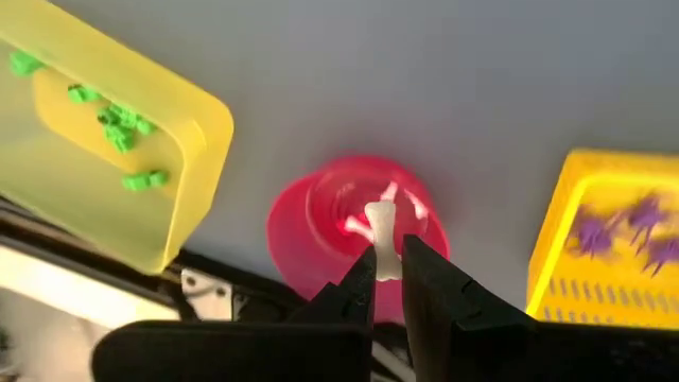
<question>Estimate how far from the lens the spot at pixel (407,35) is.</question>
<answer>Its depth is about 19.0 centimeters.</answer>
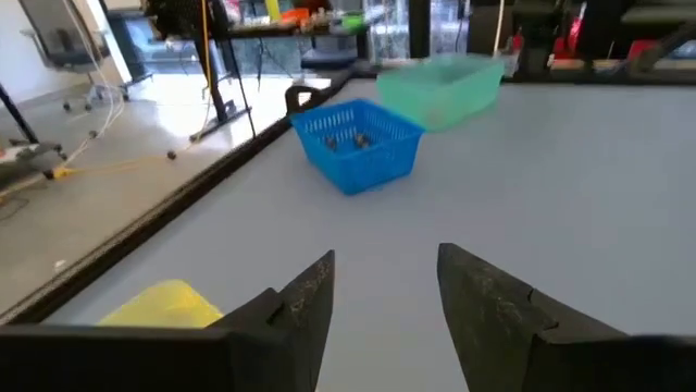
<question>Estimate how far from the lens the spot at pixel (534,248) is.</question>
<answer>Its depth is about 30.1 centimeters.</answer>
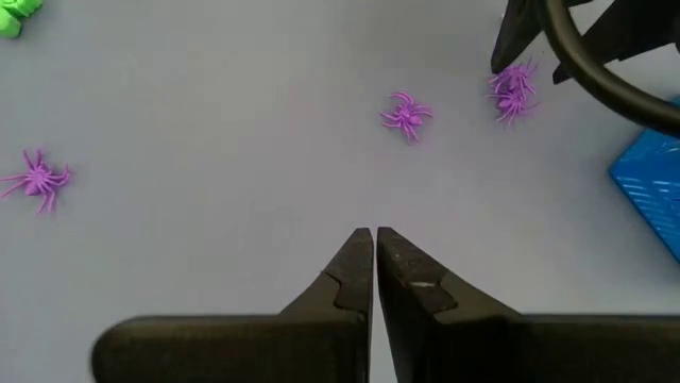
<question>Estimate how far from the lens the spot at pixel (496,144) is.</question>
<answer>Its depth is about 22.6 centimeters.</answer>
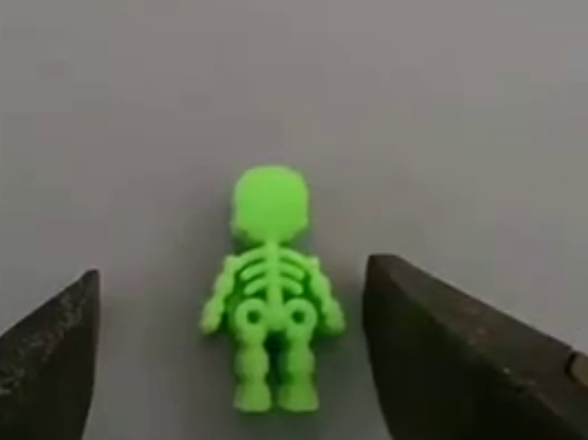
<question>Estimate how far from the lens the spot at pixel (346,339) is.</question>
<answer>Its depth is about 11.0 centimeters.</answer>
